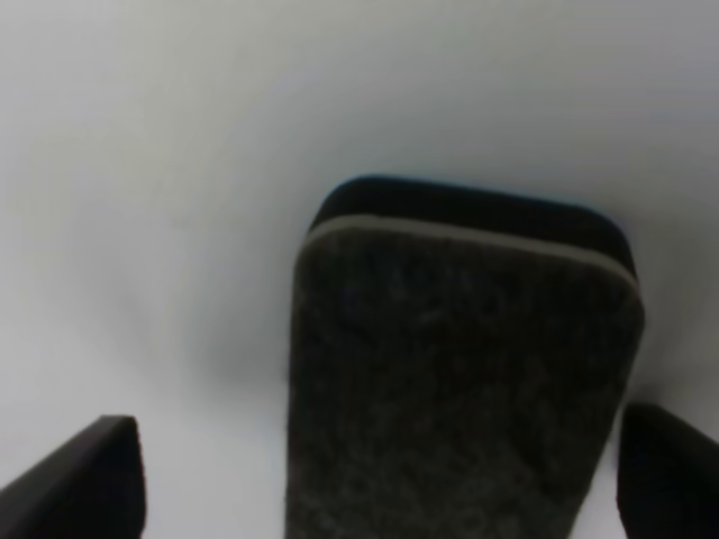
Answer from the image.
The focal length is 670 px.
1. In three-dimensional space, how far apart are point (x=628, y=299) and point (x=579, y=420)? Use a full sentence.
From point (x=628, y=299) to point (x=579, y=420) it is 21 mm.
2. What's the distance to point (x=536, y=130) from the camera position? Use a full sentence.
In camera coordinates, point (x=536, y=130) has a depth of 95 mm.
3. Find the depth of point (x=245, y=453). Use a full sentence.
Point (x=245, y=453) appears at a camera distance of 141 mm.
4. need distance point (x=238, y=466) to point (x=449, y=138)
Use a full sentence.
The 3D distance between point (x=238, y=466) and point (x=449, y=138) comes to 85 mm.
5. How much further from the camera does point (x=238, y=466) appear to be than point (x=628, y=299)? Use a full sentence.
Measured from the camera, point (x=238, y=466) sits behind point (x=628, y=299) by 54 mm.
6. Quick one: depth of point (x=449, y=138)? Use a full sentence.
Point (x=449, y=138) lies at roughly 98 mm from the camera.
